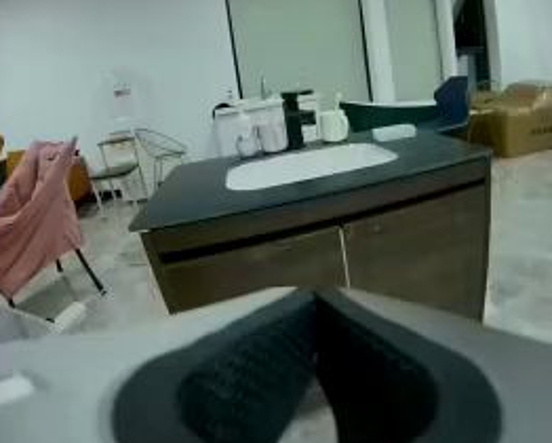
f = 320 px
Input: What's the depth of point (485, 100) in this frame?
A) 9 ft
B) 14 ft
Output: A
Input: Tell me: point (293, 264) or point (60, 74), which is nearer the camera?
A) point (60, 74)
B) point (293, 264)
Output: B
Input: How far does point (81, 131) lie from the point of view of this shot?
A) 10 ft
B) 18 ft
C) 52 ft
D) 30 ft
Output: A
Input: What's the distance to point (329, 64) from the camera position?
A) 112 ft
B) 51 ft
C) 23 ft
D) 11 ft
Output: D
